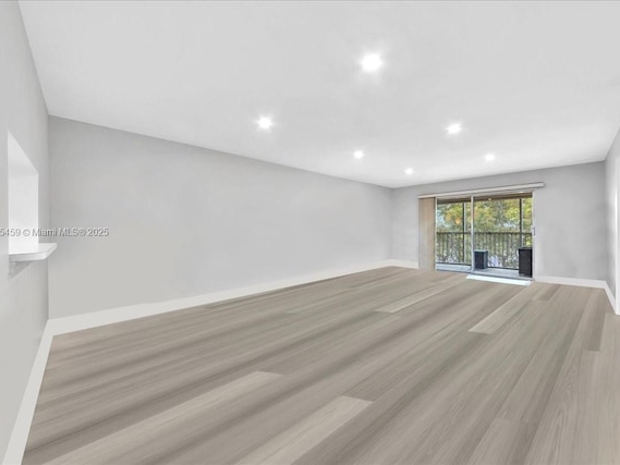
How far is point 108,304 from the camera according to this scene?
3.75 metres

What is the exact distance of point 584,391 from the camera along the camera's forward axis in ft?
6.34

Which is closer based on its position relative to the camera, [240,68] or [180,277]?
[240,68]

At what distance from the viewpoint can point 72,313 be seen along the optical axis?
352cm

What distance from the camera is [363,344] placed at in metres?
2.80

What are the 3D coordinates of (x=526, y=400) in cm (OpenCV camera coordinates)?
(126, 98, 185)

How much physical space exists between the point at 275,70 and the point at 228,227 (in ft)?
9.57

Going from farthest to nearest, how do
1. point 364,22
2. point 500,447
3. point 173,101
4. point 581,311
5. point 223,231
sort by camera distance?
point 223,231
point 581,311
point 173,101
point 364,22
point 500,447

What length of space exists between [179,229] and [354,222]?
13.7 ft

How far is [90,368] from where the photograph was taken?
2.45 meters

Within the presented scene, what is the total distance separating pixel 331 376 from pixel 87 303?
9.66 ft

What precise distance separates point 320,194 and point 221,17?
489 cm

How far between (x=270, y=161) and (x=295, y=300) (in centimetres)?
241

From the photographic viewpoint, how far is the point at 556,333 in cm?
297

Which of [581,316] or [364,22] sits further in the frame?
[581,316]

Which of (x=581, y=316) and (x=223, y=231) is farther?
(x=223, y=231)

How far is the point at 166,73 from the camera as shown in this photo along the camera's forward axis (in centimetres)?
250

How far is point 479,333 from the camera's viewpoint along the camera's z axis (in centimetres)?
300

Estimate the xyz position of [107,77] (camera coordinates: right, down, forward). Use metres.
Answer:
(-1.59, -1.21, 2.58)

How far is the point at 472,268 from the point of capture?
7.46m

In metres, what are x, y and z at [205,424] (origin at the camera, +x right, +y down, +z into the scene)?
(-0.55, 1.01, 1.72)

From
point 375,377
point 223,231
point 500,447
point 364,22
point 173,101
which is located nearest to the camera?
point 500,447

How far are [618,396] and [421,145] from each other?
3398 mm
